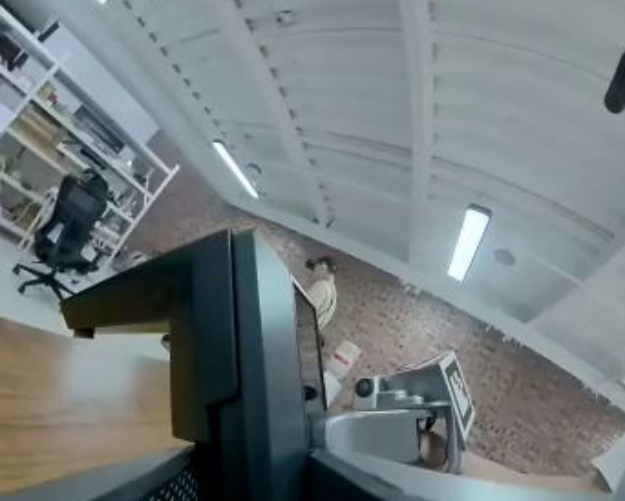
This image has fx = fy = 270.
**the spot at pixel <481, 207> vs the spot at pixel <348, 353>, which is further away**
That's the spot at pixel <348, 353>.

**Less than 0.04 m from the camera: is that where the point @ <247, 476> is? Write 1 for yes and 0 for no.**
0

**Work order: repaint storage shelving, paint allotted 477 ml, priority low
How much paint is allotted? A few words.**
477 ml of paint

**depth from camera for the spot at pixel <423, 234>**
It's roughly 3.32 m from the lens.

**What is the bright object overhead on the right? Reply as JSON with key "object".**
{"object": "light fixture"}

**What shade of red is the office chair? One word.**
Black

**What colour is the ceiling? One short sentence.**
The ceiling is white.

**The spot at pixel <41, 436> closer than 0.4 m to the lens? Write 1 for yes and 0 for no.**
1

